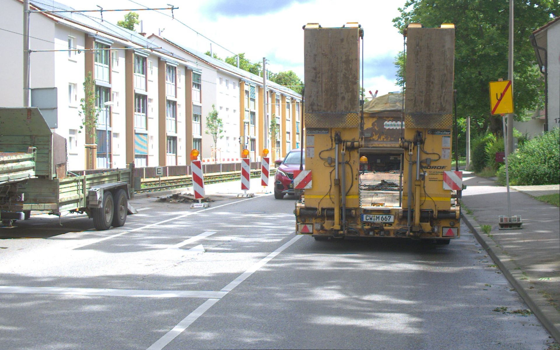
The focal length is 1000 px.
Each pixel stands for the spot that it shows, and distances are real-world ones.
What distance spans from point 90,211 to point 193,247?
3806 mm

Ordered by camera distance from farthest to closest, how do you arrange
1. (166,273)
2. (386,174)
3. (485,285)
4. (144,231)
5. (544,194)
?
(544,194)
(386,174)
(144,231)
(166,273)
(485,285)

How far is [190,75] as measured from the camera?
7855 cm

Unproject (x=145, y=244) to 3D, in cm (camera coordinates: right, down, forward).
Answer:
(-221, 121, 1668)

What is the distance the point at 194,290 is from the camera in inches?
440

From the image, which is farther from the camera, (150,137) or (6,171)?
(150,137)

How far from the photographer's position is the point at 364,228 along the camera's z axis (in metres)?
15.0

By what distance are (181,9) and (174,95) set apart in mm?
30882

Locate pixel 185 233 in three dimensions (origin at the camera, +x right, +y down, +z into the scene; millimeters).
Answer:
(-1731, 1156, 18687)

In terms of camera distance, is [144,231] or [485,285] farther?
[144,231]

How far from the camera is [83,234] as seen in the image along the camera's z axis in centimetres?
1820

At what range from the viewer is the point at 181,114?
74.5 m

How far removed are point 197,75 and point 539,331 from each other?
71.4 meters

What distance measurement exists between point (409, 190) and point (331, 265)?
4.91m

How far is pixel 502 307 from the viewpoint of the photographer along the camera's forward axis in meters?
10.3

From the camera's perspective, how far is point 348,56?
14691 millimetres

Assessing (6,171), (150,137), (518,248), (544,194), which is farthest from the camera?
(150,137)

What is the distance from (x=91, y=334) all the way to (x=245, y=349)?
151 cm

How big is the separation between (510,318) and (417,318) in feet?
2.85

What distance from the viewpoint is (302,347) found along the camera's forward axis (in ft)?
26.5

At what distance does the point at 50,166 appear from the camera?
1717cm

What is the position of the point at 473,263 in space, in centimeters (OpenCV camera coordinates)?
(279, 131, 1428)

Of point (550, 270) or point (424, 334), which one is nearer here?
point (424, 334)
